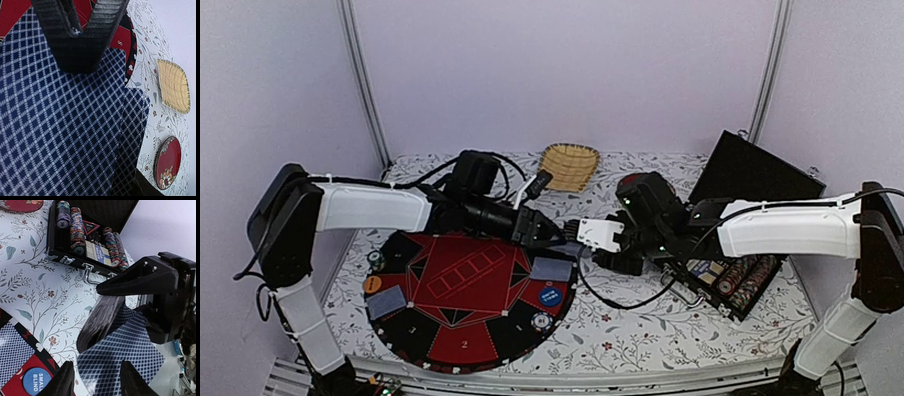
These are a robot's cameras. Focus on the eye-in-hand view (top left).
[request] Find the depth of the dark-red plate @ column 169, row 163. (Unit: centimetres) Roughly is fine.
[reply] Maybe 35 cm.
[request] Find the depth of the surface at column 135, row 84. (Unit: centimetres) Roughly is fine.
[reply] Estimated at 32 cm.
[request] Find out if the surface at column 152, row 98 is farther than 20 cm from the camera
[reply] Yes
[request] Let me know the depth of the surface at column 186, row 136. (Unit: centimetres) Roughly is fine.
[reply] About 45 cm.
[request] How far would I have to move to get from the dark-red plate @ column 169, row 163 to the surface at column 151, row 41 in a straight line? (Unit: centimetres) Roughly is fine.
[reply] That's roughly 38 cm.
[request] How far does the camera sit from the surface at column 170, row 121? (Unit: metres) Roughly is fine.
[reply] About 0.39 m.
